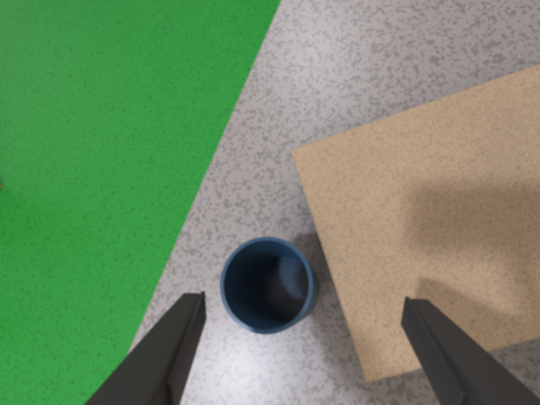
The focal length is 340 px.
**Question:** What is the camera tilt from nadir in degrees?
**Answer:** 20

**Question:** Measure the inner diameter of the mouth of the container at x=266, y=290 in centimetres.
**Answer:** 4

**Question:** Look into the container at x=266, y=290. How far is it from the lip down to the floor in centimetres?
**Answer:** 6

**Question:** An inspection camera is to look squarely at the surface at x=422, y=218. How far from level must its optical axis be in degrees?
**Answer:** 90

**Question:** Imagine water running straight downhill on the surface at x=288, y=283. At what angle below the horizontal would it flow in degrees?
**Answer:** 0

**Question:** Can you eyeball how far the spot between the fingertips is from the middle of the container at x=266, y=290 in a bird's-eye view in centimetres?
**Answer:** 2

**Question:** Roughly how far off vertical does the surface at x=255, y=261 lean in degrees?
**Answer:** 1

